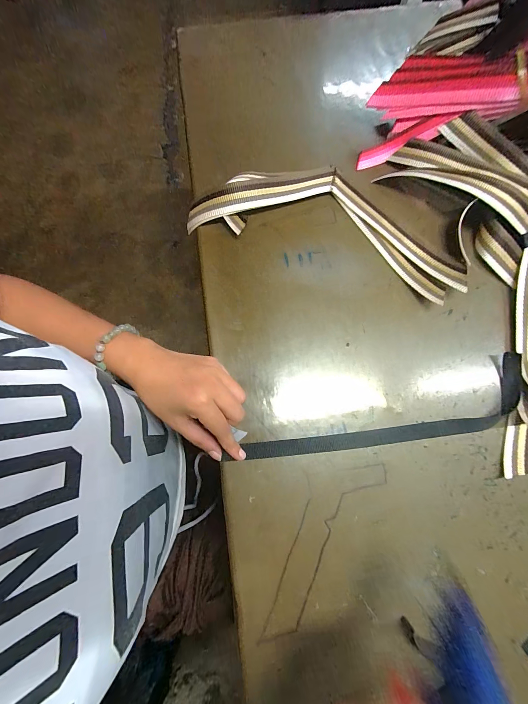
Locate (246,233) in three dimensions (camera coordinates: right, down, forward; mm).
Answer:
(-21, -147, 342)

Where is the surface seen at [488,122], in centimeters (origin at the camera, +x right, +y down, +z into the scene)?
(25.9, -26.5, 31.7)

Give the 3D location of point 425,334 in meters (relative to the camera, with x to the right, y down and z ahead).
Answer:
(0.187, -0.021, 0.324)

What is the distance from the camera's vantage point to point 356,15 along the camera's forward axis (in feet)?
1.365

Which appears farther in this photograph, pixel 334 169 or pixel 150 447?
pixel 334 169

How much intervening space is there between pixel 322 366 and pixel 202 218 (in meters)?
0.230

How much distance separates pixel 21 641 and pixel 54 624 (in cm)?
1.5

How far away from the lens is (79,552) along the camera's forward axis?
0.570 feet

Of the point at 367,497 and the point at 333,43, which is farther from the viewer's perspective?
the point at 333,43

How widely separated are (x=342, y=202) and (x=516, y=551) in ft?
1.383

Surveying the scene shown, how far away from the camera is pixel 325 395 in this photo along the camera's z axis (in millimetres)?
306

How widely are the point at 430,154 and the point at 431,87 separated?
2.69 inches

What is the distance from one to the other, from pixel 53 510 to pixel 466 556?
35.4cm

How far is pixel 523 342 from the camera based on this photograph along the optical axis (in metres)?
0.313

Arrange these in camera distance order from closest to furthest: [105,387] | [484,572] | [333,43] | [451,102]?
[105,387] < [484,572] < [451,102] < [333,43]

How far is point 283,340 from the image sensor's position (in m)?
0.317

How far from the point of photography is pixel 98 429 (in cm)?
20.0

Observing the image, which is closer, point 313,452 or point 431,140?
point 313,452

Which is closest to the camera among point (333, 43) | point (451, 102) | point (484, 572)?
point (484, 572)

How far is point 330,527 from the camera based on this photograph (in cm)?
28.3

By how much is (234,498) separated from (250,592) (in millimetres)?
83

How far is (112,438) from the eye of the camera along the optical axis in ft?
0.689

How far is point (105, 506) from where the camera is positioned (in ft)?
0.641
